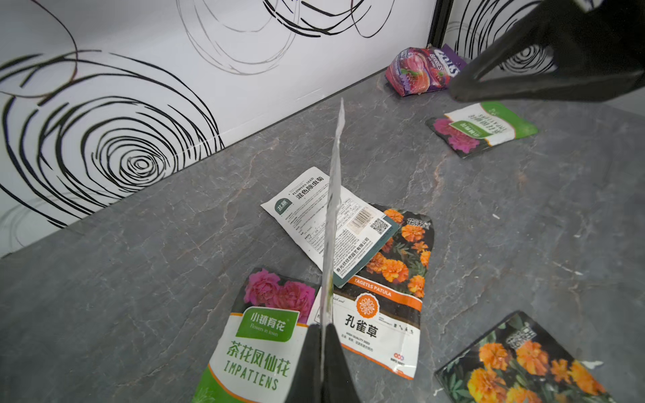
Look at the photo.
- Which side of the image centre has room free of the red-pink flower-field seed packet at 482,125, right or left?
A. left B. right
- A.
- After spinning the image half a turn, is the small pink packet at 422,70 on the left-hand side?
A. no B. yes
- B.
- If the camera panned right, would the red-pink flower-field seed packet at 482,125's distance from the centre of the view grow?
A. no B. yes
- A.
